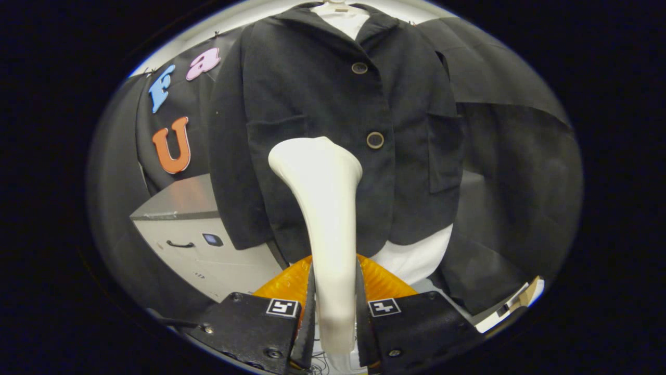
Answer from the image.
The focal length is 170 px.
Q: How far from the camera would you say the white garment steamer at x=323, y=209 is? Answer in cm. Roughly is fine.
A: 13
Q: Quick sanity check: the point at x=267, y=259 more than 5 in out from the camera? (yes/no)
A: Yes
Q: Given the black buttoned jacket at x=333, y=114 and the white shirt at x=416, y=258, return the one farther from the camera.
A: white shirt
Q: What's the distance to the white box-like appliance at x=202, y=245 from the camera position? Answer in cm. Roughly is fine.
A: 24
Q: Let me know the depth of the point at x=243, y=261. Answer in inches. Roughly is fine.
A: 11
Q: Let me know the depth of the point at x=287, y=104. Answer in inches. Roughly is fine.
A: 7
